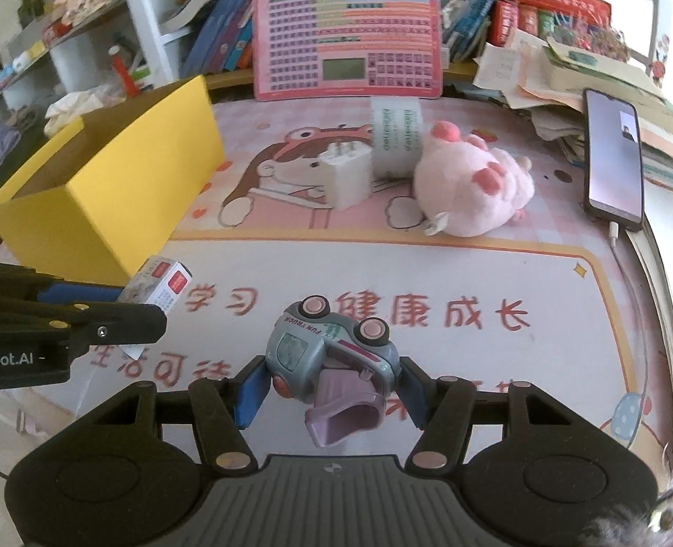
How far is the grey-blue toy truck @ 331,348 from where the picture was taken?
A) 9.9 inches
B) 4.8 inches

B

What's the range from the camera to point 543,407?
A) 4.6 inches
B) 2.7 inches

B

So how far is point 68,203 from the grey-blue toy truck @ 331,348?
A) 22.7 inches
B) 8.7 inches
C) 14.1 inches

B

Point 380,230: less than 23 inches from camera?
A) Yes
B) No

A

